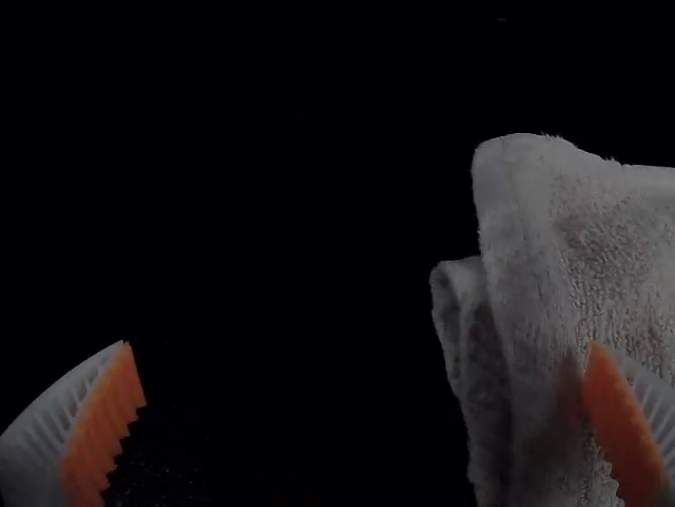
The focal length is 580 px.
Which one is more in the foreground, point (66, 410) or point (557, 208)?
Point (66, 410).
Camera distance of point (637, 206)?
Roughly 15.8 centimetres.
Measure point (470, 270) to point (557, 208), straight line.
Roughly 3.3 centimetres.
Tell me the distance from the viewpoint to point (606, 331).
Roughly 15.1 centimetres.
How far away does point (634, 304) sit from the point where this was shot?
Roughly 15.4 centimetres.
